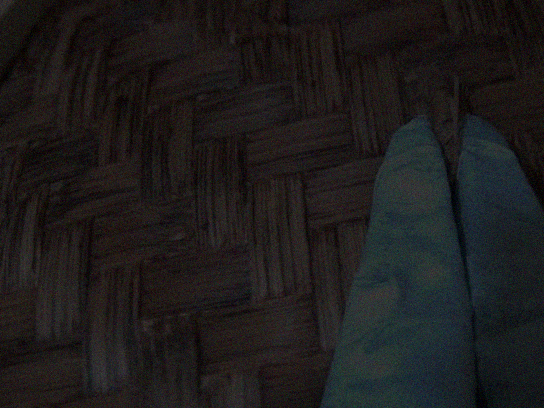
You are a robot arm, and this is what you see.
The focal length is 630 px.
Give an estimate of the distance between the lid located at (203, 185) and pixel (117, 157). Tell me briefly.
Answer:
The distance is about 2.6 centimetres.
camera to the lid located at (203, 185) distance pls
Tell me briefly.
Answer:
That's 16.9 centimetres.
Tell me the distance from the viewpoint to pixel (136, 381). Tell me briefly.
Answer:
I'd estimate 15.6 centimetres.
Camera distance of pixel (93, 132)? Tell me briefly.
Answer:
I'd estimate 18.4 centimetres.
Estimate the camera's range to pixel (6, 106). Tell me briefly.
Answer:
About 19.6 centimetres from the camera.
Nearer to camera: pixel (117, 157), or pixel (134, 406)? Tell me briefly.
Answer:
Pixel (134, 406) is closer to the camera.
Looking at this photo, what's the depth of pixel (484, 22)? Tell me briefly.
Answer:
Maybe 16.1 centimetres.
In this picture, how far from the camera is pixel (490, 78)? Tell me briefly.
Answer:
I'd say 15.5 centimetres.
